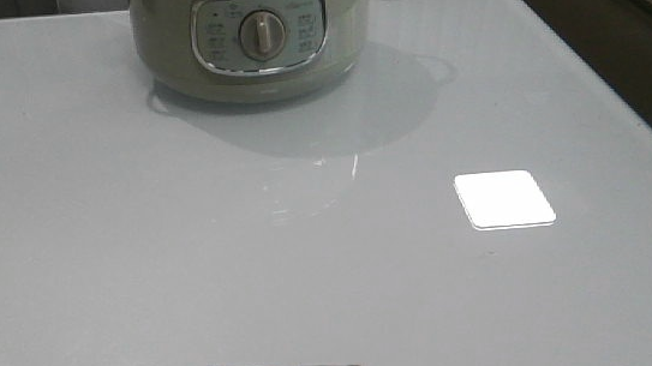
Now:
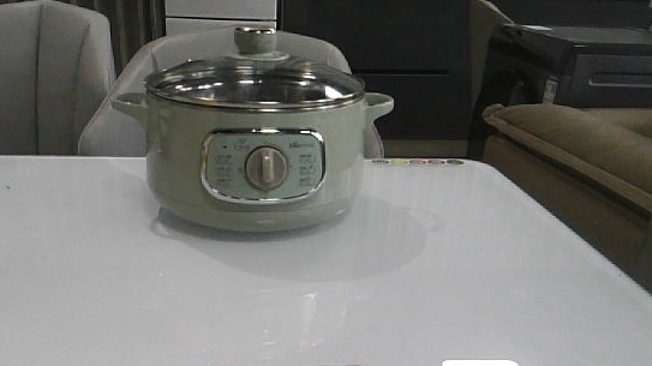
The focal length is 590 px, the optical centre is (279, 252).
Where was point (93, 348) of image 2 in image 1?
[109, 251]
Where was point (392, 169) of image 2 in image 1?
[400, 3]
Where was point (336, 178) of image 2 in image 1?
[340, 35]
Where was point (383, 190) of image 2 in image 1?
[392, 32]
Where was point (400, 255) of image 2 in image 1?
[409, 117]
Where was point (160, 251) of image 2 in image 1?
[161, 132]
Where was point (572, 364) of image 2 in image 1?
[578, 233]
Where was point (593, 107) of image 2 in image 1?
out of view
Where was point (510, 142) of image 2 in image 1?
out of view
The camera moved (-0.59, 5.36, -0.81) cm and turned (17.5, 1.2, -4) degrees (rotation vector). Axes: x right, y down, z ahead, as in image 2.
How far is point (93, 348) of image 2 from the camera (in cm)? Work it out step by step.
In image 1: (109, 251)
Lens distortion: small
With the camera's turn undone = (109, 251) rotated by (-17.5, -1.2, 4) degrees = (81, 424)
Parallax in y = 424 - 348 = 76 px
Pixels from centre = 424 - 252 = 172 px
Depth = (focal length · move down - pixels from centre · move ahead) / parallax = (590 · 5.36 - 172 · (-0.81)) / 76 = (3162.4 - (-139.32)) / 76 = 3301.72 / 76 = 43.4 cm
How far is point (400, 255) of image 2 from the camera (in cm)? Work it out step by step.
In image 1: (409, 117)
Lens distortion: small
With the camera's turn undone = (409, 117) rotated by (-17.5, -1.2, 4) degrees = (396, 308)
Parallax in y = 308 - 255 = 53 px
Pixels from centre = 308 - 252 = 56 px
Depth = (focal length · move down - pixels from centre · move ahead) / parallax = (590 · 5.36 - 56 · (-0.81)) / 53 = (3162.4 - (-45.36)) / 53 = 3207.76 / 53 = 60.5 cm
